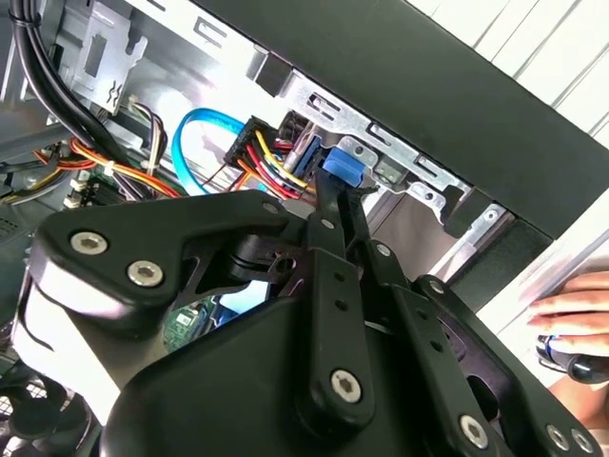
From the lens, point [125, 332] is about 7 cm away.
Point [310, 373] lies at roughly 6 cm from the camera.
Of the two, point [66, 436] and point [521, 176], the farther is point [66, 436].
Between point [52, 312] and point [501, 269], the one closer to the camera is point [52, 312].
